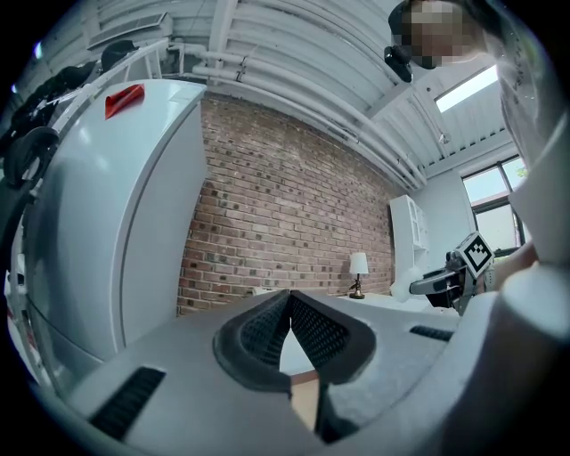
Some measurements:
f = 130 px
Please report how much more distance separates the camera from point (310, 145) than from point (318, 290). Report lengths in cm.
29.6
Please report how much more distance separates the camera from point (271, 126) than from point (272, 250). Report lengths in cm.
22.2
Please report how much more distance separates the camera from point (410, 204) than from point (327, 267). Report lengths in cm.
35.1
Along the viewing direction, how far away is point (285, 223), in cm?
97.7
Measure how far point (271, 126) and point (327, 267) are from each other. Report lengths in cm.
138.6
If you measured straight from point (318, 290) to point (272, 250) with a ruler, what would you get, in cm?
48.2
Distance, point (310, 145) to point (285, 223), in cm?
90.4
